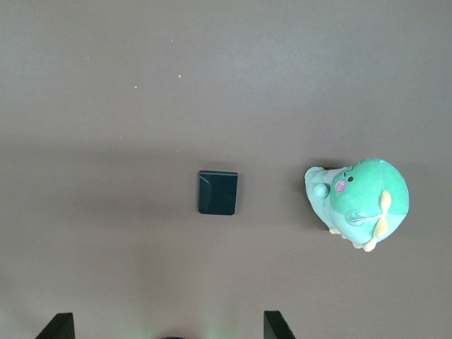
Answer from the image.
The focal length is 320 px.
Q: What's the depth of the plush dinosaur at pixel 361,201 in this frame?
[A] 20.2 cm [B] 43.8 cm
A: B
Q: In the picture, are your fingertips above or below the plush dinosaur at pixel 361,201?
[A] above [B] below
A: B
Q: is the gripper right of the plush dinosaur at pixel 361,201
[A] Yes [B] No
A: B
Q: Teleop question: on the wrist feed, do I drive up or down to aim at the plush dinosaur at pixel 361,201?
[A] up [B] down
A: A
